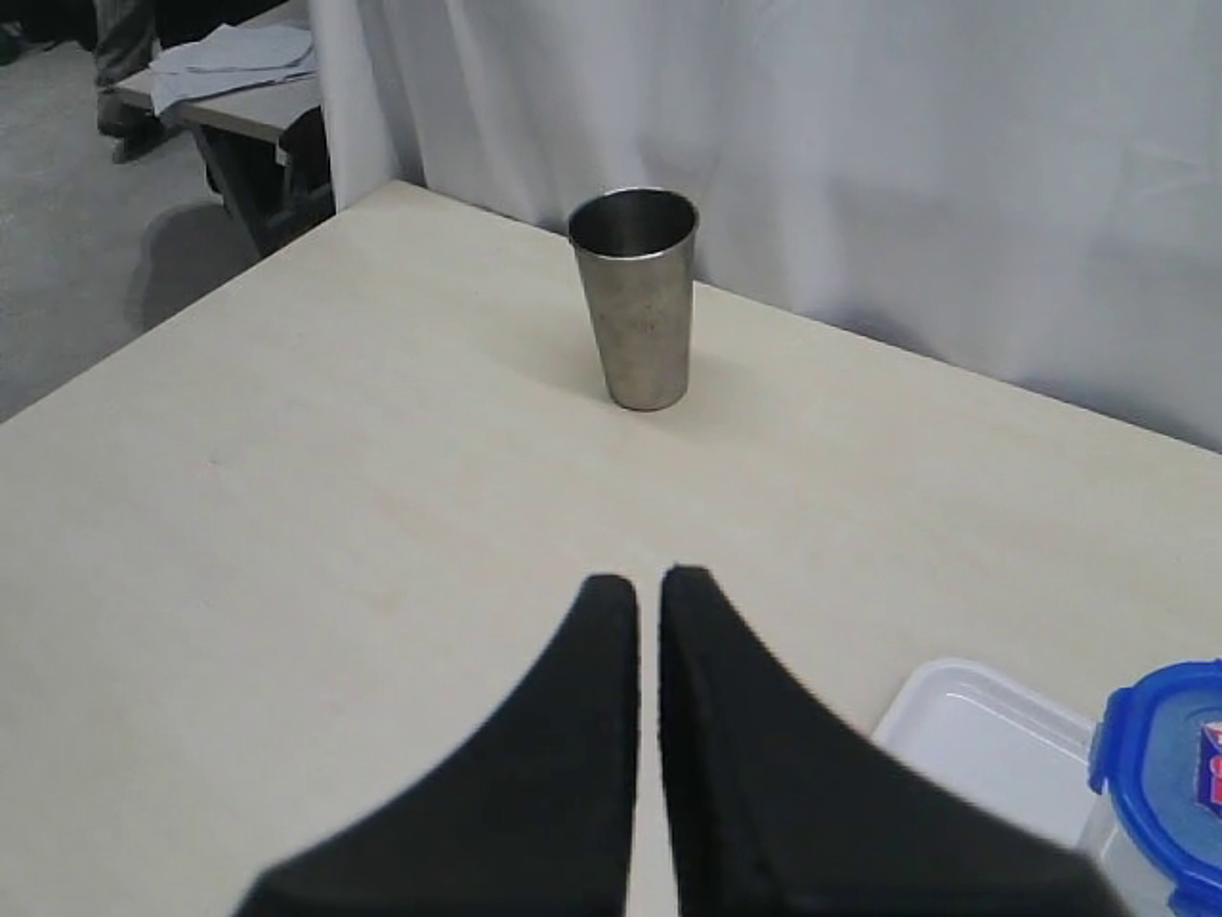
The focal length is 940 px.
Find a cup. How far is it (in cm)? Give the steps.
Position in the image: (634, 234)
Endpoints: (621, 405), (635, 187)
Span in pixels = √((635 − 621)² + (405 − 187)²) = 218 px
Actual span ≈ 16.0 cm
Distance from the camera = focal length × actual span ÷ span in pixels = 940 × 16.0 ÷ 218 = 69.0 cm
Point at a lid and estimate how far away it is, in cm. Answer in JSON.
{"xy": [1156, 753], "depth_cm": 30.8}
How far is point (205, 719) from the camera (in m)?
0.558
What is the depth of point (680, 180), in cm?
79.1
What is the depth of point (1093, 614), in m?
0.554
